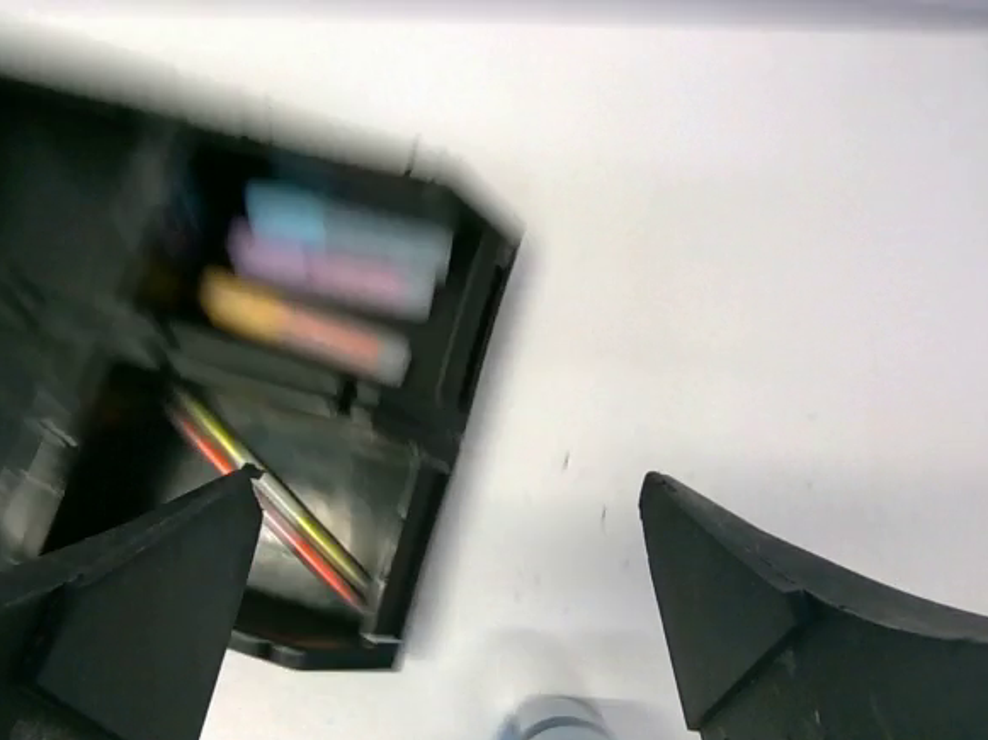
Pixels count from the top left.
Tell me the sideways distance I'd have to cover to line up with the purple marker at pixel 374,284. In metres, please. 0.052 metres to the left
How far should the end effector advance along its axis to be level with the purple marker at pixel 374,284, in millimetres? 213 millimetres
